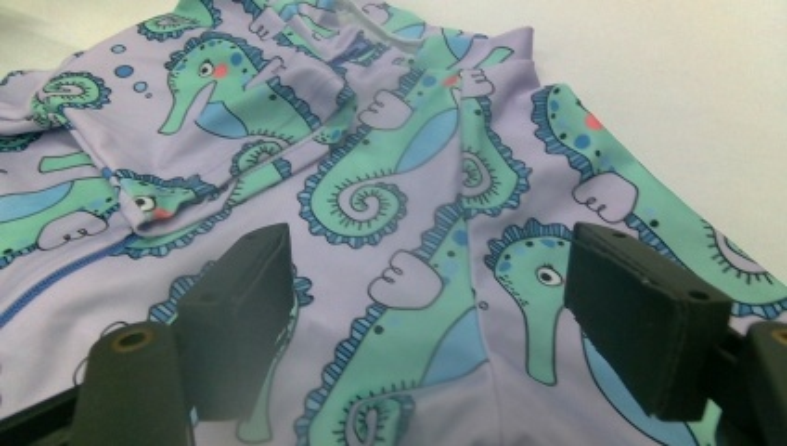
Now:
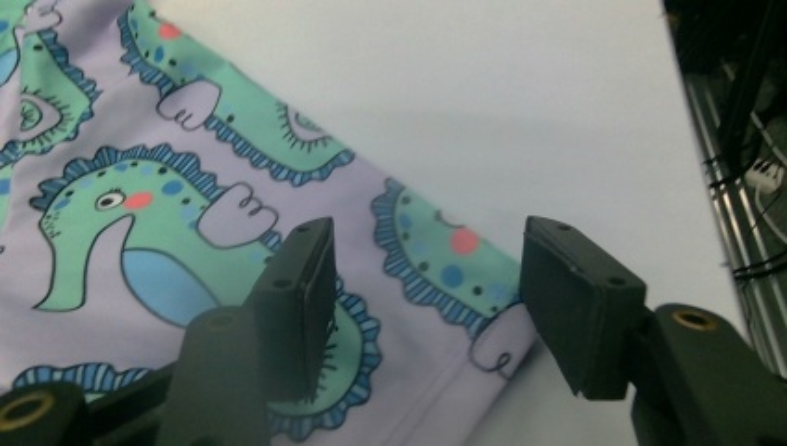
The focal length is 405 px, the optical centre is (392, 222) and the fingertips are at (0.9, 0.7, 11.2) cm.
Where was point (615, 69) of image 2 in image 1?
out of view
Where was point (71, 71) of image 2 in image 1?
[491, 135]
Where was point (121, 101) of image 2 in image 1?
[549, 179]
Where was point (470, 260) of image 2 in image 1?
out of view
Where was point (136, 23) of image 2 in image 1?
[558, 105]
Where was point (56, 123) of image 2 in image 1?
[490, 185]
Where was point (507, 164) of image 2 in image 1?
out of view
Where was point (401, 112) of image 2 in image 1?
out of view
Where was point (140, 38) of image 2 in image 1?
[558, 119]
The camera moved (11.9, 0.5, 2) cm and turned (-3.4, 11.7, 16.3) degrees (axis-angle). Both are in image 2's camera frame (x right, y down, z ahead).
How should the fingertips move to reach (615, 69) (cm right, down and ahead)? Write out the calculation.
Same point in image 1: out of view, so can't triangulate
Depth by eye ≈ 16.5 cm
Right of the camera = (x - centre x) * depth / focal length = (615 - 392) * 16.5 / 405 = 9.1 cm
Down from the camera = (y - centre y) * depth / focal length = (69 - 222) * 16.5 / 405 = -6.2 cm
From the fingertips = (right, down, depth) - fingertips = (9.1, -6.2, 16.5) - (0.9, 0.7, 11.2) = (8.2, -6.9, 5.3) cm
Is that point where the fingertips would close? no
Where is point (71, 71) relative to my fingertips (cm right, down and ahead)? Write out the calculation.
Same point in image 1: (491, 135)
Lens distortion: small
With the camera's turn undone = (491, 135) rotated by (3.4, -11.7, -16.3) degrees = (377, 99)
Parallax in x = 377 - 71 = 306 px
Pixels from centre = 377 - 392 = -15 px
Depth = (focal length * move right - pixels from centre * move ahead) / parallax = (405 * 11.9 - (-15) * 2) / 306 = (4819.5 - (-30)) / 306 = 4849.5 / 306 = 15.8 cm
Right of the camera ≈ -12.7 cm
Down from the camera ≈ -5.9 cm
From the fingertips = (right, down, depth) - fingertips = (-12.7, -5.9, 15.8) - (0.9, 0.7, 11.2) = (-13.6, -6.6, 4.6) cm
Is that point where the fingertips would close? no
